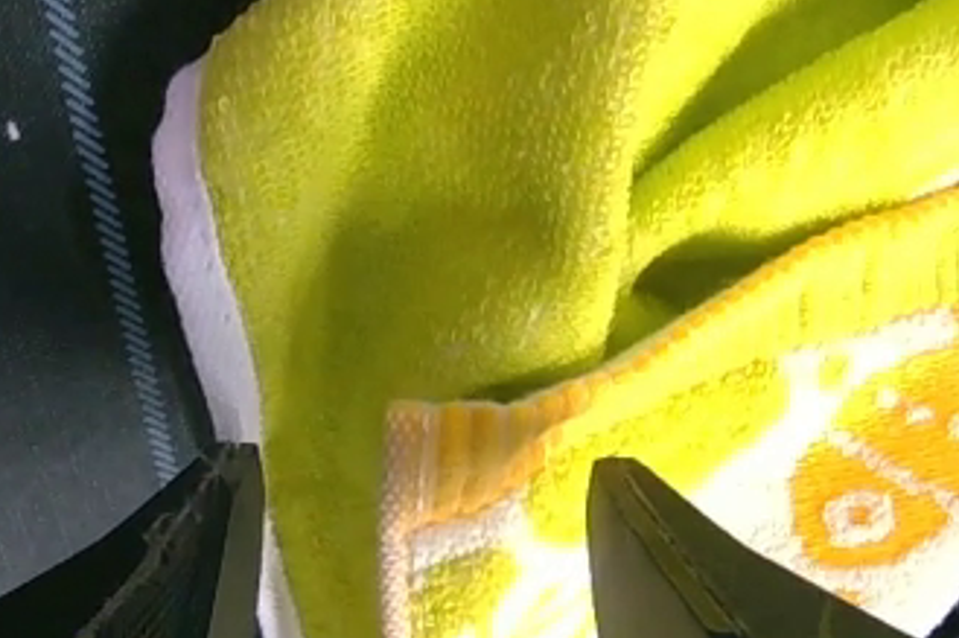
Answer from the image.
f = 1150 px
1. fingertips to the cloth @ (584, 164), forward component along the tool axis only (centimetres)? Digits only.
1.5
2. Operator check: the cloth left or right of TCP?
right
